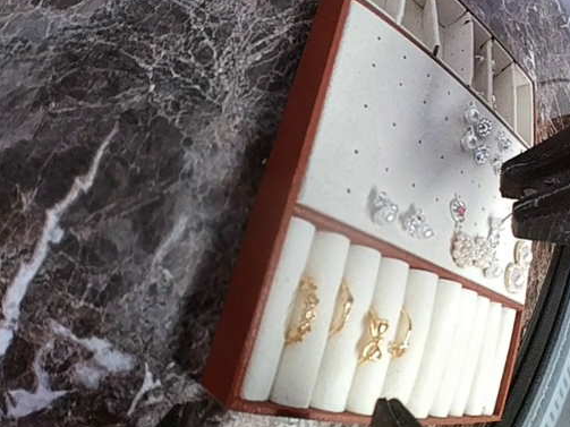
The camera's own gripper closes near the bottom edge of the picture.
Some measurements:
Input: Is the small silvery earring at (384, 207) beyond where the jaws end up after a 100 millimetres advance along their pointing direction?
Output: no
Input: What's the planar correction from the current tool axis to the small silvery earring at (384, 207)?
Output: right: 33 millimetres and up: 37 millimetres
